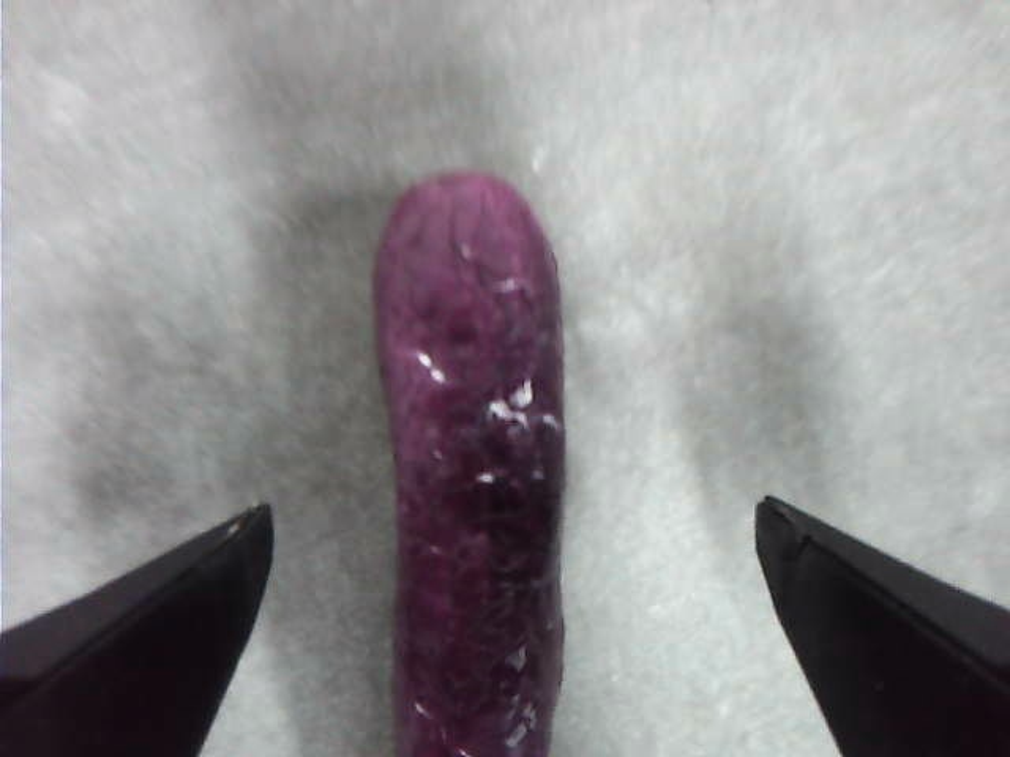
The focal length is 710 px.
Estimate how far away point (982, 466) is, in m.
0.177
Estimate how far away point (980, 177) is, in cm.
18.7
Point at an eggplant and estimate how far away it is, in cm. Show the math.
Location: (475, 475)
Edges: (395, 469), (564, 461)
Size in pixels = √((564 - 395)² + (469 - 461)²) = 169 px
Physical size ≈ 3.4 cm
Distance = focal length × physical size / size in pixels = 710 × 3.4 / 169 = 14.3 cm
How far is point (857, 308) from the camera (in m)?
0.181
